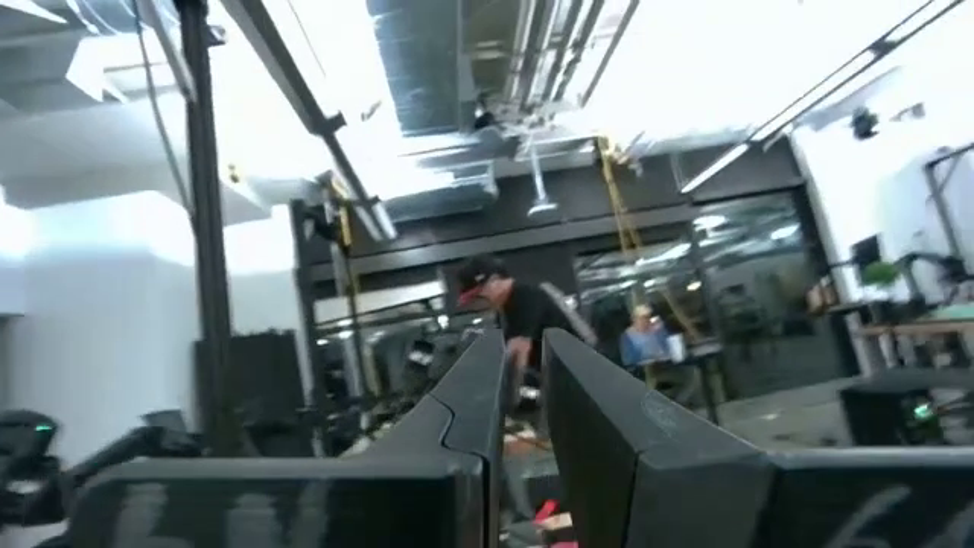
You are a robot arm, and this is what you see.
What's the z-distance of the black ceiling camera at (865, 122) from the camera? That's 501.4 centimeters.
